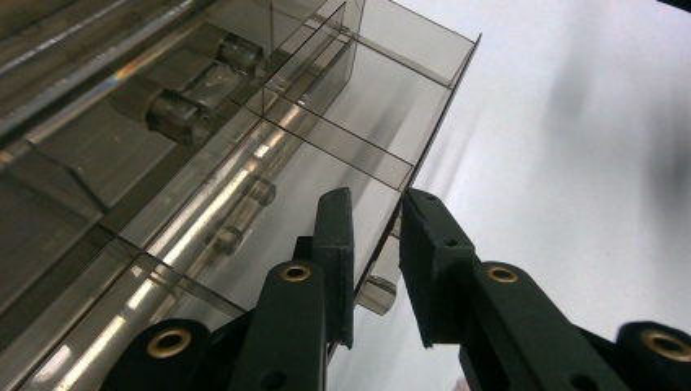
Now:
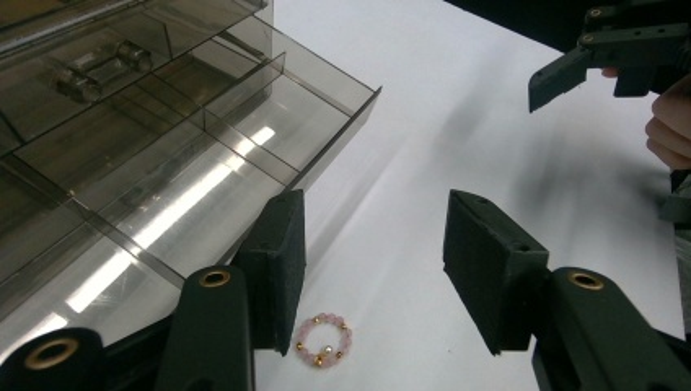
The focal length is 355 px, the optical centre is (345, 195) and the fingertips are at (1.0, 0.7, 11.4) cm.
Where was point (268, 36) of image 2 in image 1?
[359, 5]
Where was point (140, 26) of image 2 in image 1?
[244, 11]
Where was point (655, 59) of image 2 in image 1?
out of view
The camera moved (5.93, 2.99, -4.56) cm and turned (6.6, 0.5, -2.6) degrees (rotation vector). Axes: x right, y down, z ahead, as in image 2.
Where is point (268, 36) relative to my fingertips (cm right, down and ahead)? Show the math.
In image 1: (359, 5)
Lens distortion: small
With the camera's turn undone = (359, 5) rotated by (-6.6, -0.5, 2.6) degrees = (363, 56)
Shift in x = 363 − 268 = 95 px
Pixels from centre = 363 − 345 = 18 px
Depth = (focal length × move right − pixels from centre × move ahead) ÷ shift = (355 × 5.93 − 18 × (-4.56)) ÷ 95 = (2105.15 − (-82.08)) ÷ 95 = 2187.23 ÷ 95 = 23.0 cm
Right of the camera = (x − centre x) × depth ÷ focal length = (268 − 345) × 23.0 ÷ 355 = -5.0 cm
Down from the camera = (y − centre y) × depth ÷ focal length = (36 − 195) × 23.0 ÷ 355 = -10.3 cm
From the fingertips = (right, down, depth) − fingertips = (-5.0, -10.3, 23.0) − (1.0, 0.7, 11.4) = (-6.0, -11.0, 11.6) cm
Between the fingers? no
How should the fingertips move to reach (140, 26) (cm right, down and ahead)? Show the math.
In image 1: (244, 11)
Lens distortion: small
With the camera's turn undone = (244, 11) rotated by (-6.6, -0.5, 2.6) degrees = (253, 56)
Shift in x = 253 − 140 = 113 px
Pixels from centre = 253 − 345 = -92 px
Depth = (focal length × move right − pixels from centre × move ahead) ÷ shift = (355 × 5.93 − (-92) × (-4.56)) ÷ 113 = (2105.15 − 419.52) ÷ 113 = 1685.63 ÷ 113 = 14.9 cm
Right of the camera = (x − centre x) × depth ÷ focal length = (140 − 345) × 14.9 ÷ 355 = -8.6 cm
Down from the camera = (y − centre y) × depth ÷ focal length = (26 − 195) × 14.9 ÷ 355 = -7.1 cm
From the fingertips = (right, down, depth) − fingertips = (-8.6, -7.1, 14.9) − (1.0, 0.7, 11.4) = (-9.6, -7.8, 3.5) cm
Between the fingers? no
